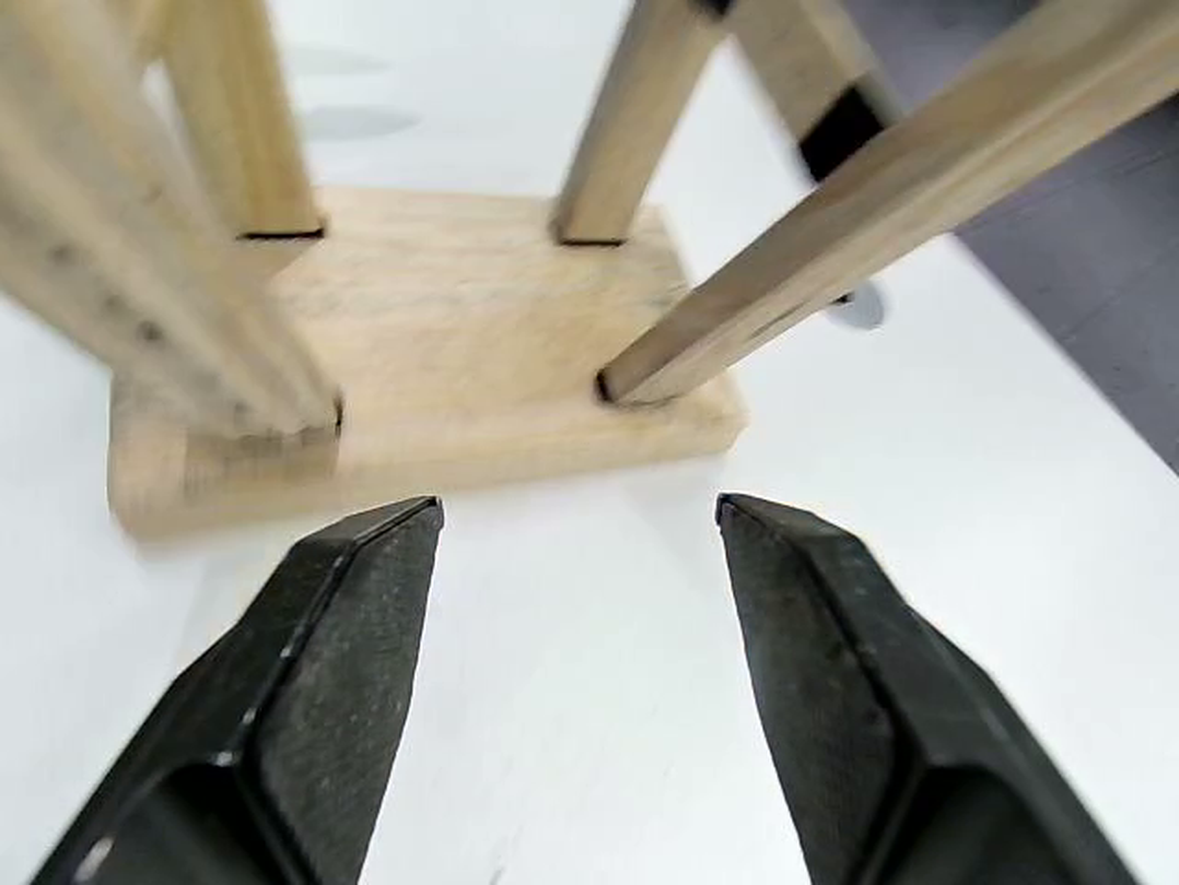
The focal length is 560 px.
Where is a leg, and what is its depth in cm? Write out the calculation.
Position in the image: (640, 78)
Edges: (595, 107), (669, 137)
Apparent size = √((669 − 595)² + (137 − 107)²) = 80 px
Physical size ≈ 3.1 cm
Depth = focal length × physical size / apparent size = 560 × 3.1 / 80 = 21.7 cm
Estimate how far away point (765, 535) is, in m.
0.082
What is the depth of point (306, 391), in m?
0.156
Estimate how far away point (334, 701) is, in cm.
6.3
